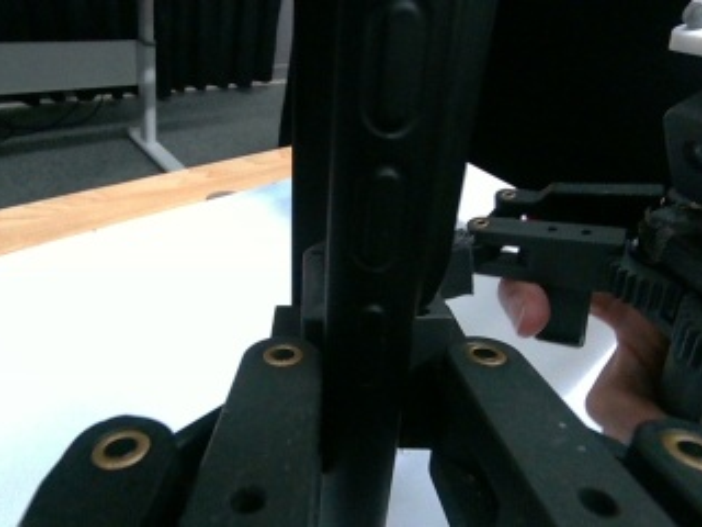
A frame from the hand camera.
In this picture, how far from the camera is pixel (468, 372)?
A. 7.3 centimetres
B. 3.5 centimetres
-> A
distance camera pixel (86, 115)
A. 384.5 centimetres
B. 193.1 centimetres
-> B
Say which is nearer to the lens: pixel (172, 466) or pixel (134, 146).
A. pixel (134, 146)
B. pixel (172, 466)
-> B
